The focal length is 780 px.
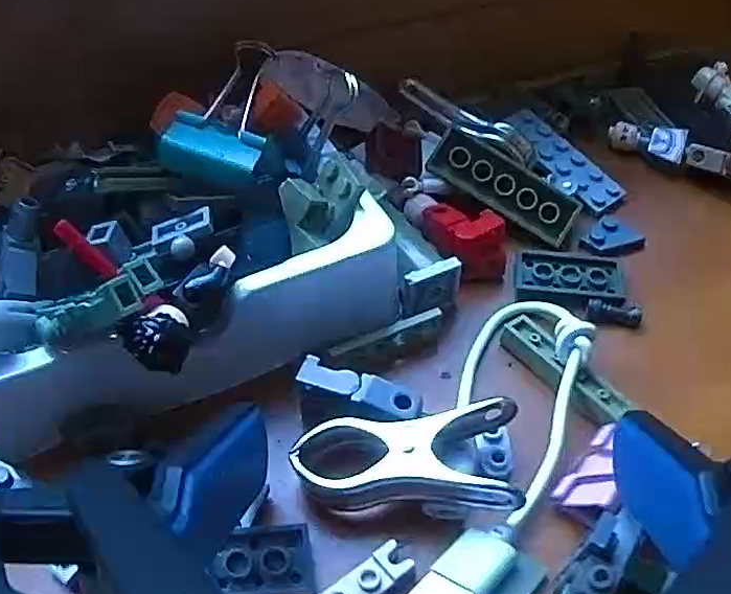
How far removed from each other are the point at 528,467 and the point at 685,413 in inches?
1.89

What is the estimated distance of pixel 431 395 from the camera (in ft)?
0.638

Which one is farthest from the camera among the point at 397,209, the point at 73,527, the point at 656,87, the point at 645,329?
the point at 656,87

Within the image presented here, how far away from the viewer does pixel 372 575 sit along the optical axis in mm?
158

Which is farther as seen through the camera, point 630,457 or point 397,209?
point 397,209

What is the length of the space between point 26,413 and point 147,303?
0.042 meters

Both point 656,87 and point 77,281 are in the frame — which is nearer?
point 77,281

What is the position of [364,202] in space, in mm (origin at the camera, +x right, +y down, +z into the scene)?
(0, -24, 199)

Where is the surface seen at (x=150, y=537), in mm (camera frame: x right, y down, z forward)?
(-25, 27, 83)

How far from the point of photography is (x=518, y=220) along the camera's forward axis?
23.0 centimetres

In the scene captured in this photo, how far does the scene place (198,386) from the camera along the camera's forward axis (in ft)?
0.617

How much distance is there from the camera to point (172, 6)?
0.201 metres

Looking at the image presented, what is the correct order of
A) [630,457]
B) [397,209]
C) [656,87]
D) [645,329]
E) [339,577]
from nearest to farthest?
[630,457] → [339,577] → [645,329] → [397,209] → [656,87]

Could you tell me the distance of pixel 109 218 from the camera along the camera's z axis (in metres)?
0.194

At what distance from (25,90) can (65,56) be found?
0.015 m

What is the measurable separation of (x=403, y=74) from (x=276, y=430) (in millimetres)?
131

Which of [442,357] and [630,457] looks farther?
[442,357]

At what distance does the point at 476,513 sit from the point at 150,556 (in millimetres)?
107

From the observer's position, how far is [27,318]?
0.164 metres

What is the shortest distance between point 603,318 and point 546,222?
36mm

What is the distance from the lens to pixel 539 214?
0.233 m

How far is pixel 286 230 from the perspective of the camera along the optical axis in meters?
0.195

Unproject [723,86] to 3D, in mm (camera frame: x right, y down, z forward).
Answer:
(135, -79, 265)
